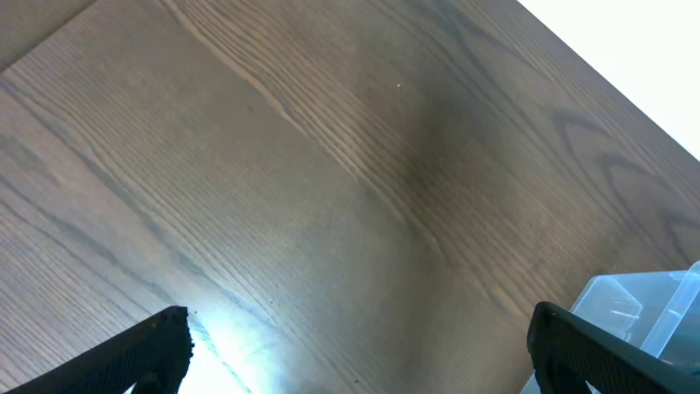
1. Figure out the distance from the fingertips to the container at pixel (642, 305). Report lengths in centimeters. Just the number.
40.8
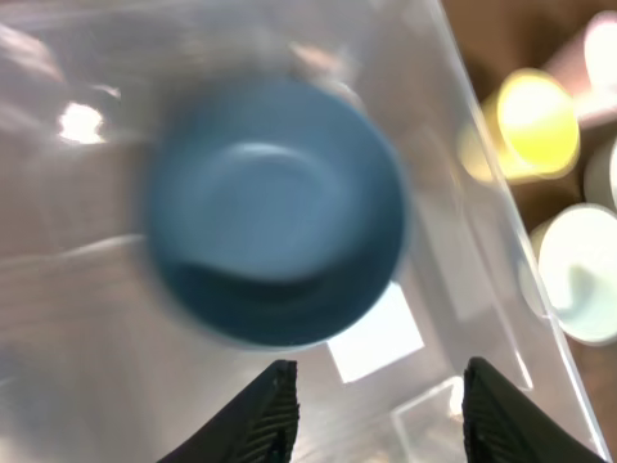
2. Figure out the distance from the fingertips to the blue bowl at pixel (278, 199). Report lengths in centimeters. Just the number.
24.9
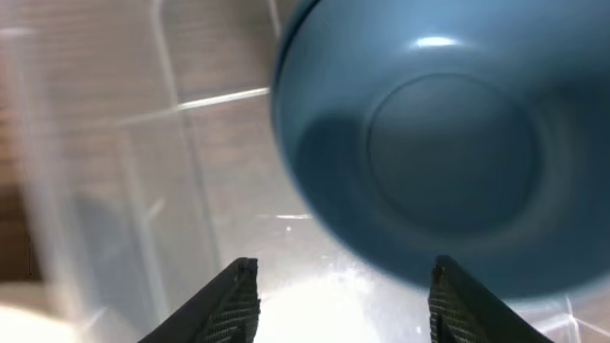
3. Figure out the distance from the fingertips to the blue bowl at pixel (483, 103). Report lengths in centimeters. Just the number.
16.8
